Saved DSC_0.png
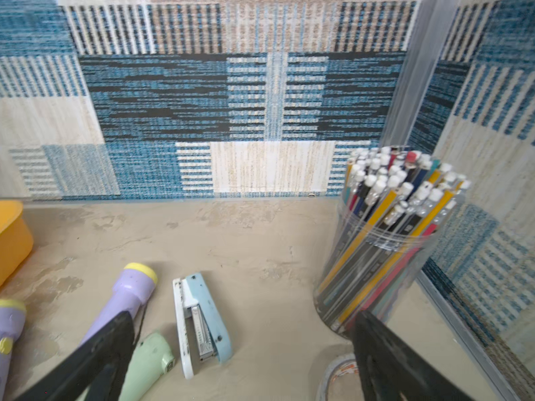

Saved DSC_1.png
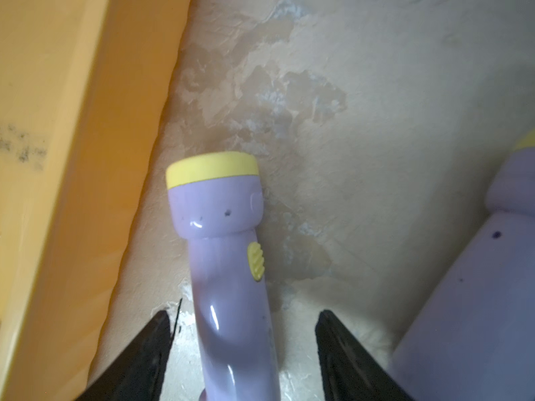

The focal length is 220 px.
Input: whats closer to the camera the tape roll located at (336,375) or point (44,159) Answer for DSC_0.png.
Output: the tape roll located at (336,375)
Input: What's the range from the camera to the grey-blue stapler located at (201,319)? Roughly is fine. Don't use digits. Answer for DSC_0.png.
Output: twenty-five centimetres
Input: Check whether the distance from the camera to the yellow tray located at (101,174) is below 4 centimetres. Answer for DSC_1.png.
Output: no
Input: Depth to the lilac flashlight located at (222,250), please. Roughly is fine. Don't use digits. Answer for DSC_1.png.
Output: ten centimetres
